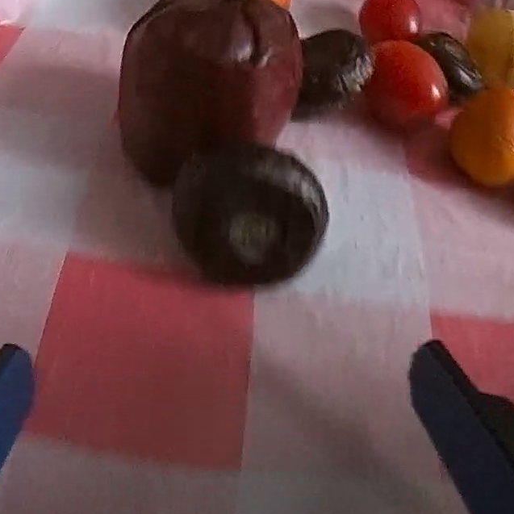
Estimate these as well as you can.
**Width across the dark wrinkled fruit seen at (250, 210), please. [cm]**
Approximately 4.1cm.

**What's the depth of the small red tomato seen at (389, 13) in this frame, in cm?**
Approximately 21.2cm.

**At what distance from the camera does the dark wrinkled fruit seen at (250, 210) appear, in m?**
Approximately 0.126m.

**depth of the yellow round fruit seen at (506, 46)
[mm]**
Approximately 202mm.

